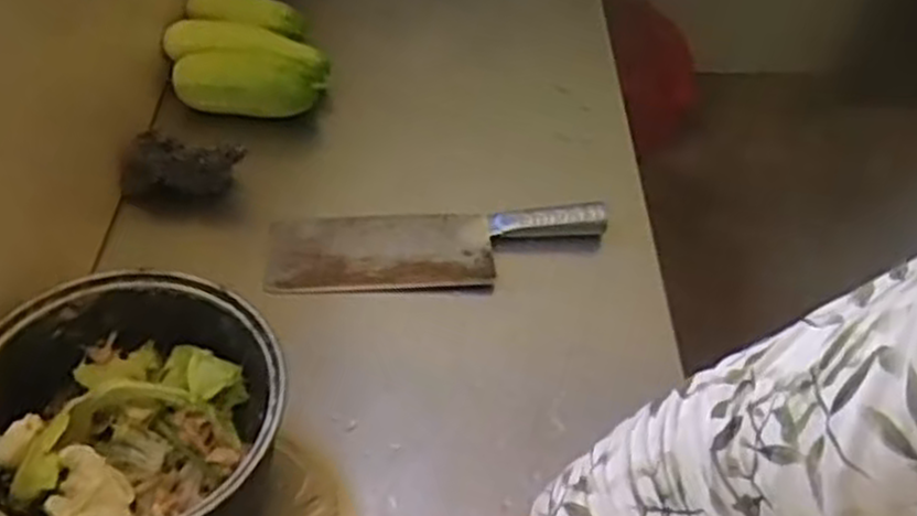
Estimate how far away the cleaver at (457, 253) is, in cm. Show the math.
Edges: (267, 257), (602, 238)
Physical size ≈ 30.9 cm
Size in the image = √((602 - 267)² + (257 - 238)²) = 336 px
Focal length ≈ 860 px
Depth = focal length · physical size / size in the image = 860 · 30.9 / 336 = 79.1 cm
